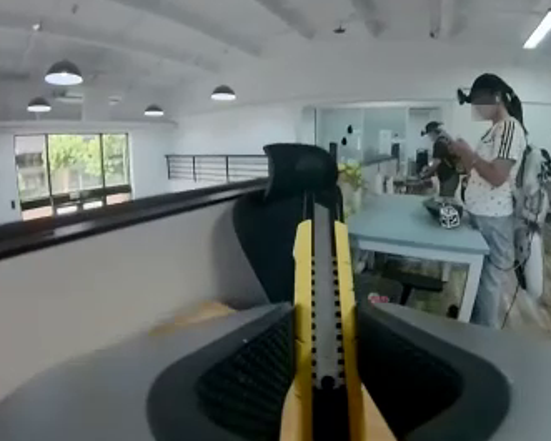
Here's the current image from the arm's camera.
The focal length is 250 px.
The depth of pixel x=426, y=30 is 3.480 meters.
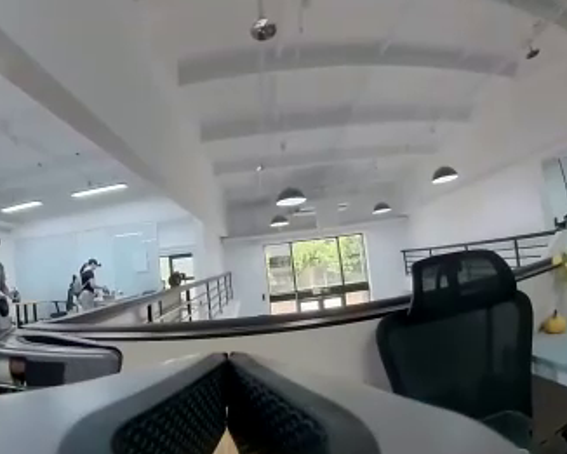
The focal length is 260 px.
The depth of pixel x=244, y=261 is 6.456 meters.
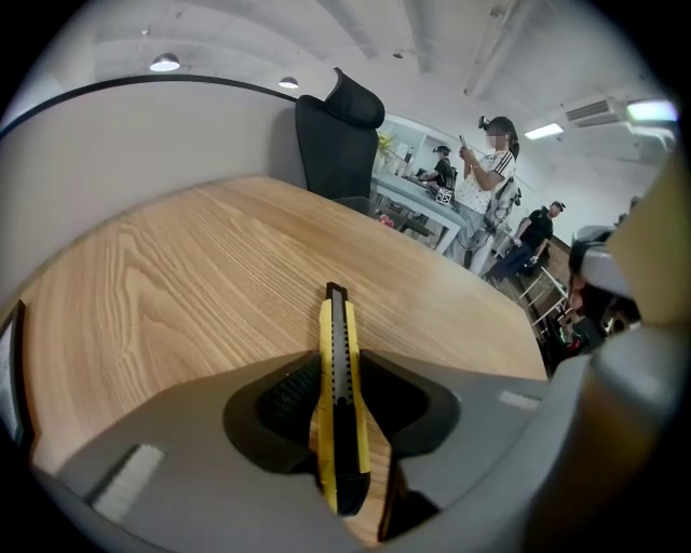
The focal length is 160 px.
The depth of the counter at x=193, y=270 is 0.138 meters.
